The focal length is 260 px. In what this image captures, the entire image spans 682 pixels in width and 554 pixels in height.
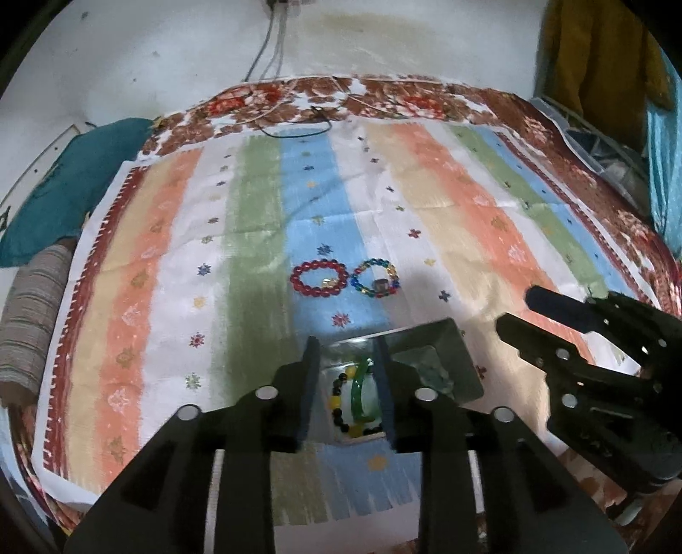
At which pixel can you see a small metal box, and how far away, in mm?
(452, 341), 249 mm

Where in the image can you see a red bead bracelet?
(318,279)

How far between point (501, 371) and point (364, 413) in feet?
0.575

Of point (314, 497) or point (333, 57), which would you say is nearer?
point (314, 497)

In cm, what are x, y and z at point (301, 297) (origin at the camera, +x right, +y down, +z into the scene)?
(-5.6, 2.1, 33.5)

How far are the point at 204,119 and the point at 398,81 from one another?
28.05 inches

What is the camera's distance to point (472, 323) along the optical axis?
0.311m

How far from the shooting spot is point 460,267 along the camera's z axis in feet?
1.195

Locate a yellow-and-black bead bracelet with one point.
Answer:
(337, 405)

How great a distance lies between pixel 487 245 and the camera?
396 millimetres

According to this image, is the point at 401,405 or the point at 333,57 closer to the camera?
the point at 401,405

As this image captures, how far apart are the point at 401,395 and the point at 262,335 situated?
248 millimetres

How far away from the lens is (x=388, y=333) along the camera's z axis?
0.244m

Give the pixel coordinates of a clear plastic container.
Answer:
(597, 145)

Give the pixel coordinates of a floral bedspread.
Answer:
(640, 239)

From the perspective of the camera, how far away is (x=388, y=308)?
1.078ft

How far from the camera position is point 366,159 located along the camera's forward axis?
0.527 meters

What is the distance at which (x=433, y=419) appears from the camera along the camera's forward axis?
0.219 feet

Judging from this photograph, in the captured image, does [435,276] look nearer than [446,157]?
Yes

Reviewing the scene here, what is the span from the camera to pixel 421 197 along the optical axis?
1.482 ft

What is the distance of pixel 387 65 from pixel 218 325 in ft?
3.407

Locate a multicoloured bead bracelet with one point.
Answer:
(375, 279)

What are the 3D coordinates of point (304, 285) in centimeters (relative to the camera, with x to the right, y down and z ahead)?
(-5.4, 0.6, 34.5)
